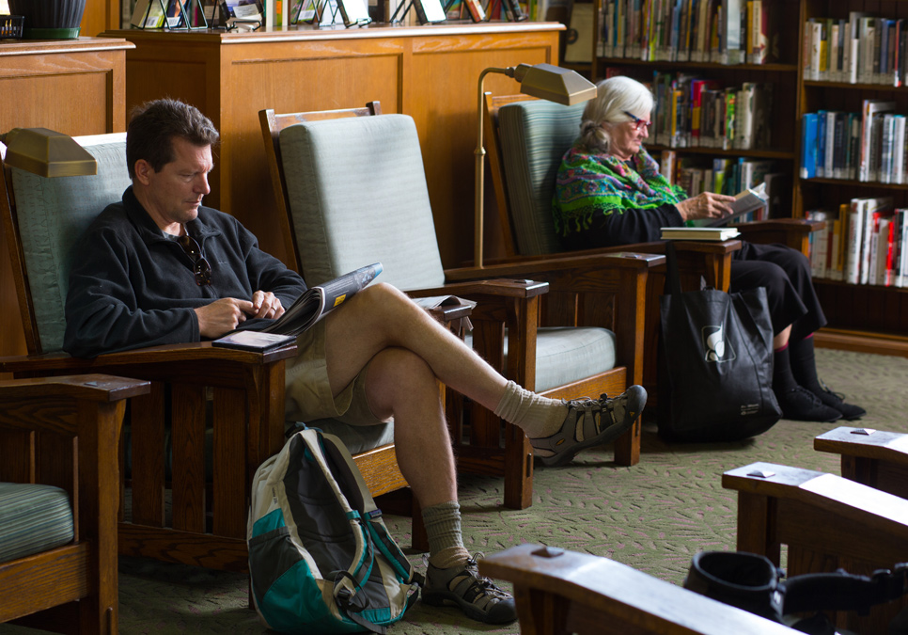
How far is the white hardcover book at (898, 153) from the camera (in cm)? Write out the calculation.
Endpoints: (901, 115), (897, 183)
True span ≈ 28.2 cm
Apparent span = √((901 - 897)² + (183 - 115)²) = 68 px
Focal length ≈ 2060 px
Depth = focal length · true span / apparent span = 2060 · 28.2 / 68 = 854.3 cm
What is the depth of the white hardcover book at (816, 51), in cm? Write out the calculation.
Endpoints: (817, 22), (815, 80)
True span ≈ 24.5 cm
Apparent span = √((817 - 815)² + (80 - 22)²) = 58 px
Depth = focal length · true span / apparent span = 2060 · 24.5 / 58 = 870.2 cm
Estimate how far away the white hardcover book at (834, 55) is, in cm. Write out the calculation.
Endpoints: (835, 23), (834, 80)
True span ≈ 24.3 cm
Apparent span = √((835 - 834)² + (80 - 23)²) = 57 px
Depth = focal length · true span / apparent span = 2060 · 24.3 / 57 = 878.2 cm
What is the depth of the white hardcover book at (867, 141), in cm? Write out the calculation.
Endpoints: (878, 100), (869, 181)
True span ≈ 34.0 cm
Apparent span = √((878 - 869)² + (181 - 100)²) = 81 px
Depth = focal length · true span / apparent span = 2060 · 34.0 / 81 = 864.7 cm
